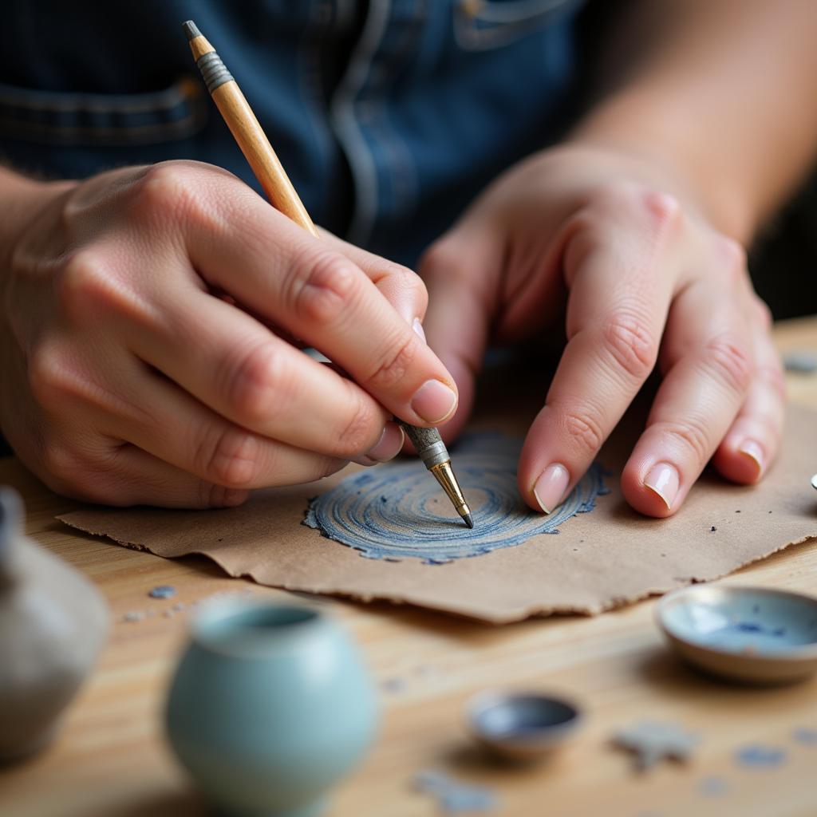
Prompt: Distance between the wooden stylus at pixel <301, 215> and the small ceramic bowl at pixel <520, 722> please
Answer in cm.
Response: 16.9 centimetres.

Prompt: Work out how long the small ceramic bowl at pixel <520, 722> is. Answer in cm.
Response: 2.4 centimetres.

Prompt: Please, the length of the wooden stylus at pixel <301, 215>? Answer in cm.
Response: 16.4 centimetres.

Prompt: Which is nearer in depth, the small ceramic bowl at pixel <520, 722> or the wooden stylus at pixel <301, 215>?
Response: The small ceramic bowl.

